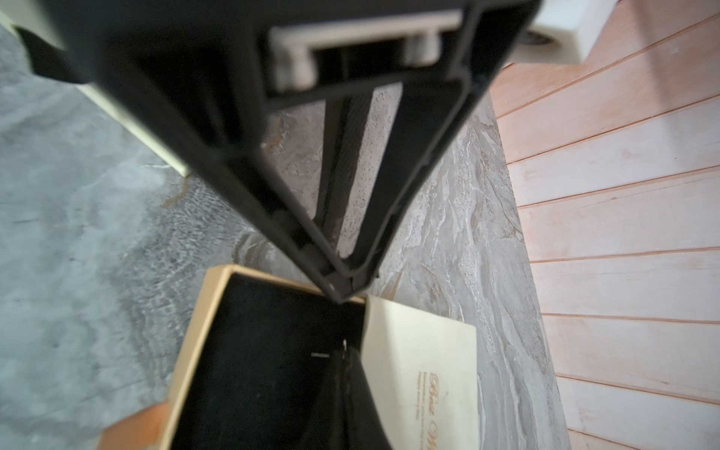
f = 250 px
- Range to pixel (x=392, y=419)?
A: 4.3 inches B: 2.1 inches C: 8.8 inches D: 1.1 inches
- A
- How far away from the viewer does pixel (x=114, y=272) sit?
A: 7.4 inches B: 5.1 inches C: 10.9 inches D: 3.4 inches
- D
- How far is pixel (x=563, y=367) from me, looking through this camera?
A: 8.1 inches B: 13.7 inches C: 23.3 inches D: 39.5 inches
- B
